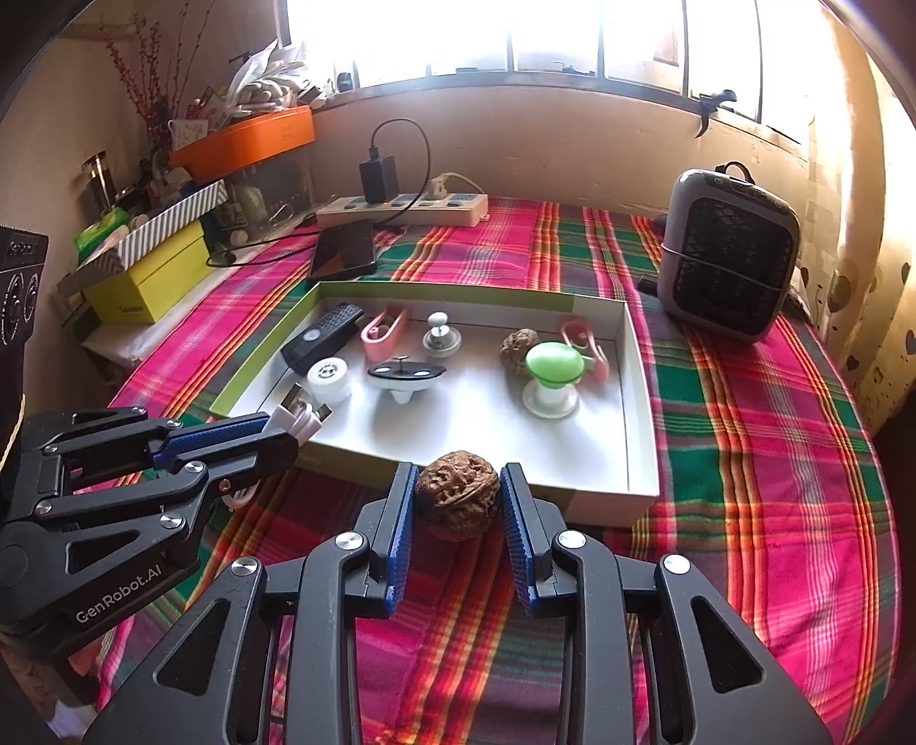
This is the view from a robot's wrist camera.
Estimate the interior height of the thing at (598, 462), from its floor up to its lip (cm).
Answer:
3cm
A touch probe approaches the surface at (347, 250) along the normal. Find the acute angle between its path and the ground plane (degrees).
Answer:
89°
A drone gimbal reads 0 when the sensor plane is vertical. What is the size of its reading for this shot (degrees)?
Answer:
44°
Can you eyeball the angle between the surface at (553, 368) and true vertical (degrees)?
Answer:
85°
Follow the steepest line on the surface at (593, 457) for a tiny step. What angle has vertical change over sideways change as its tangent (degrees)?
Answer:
2°
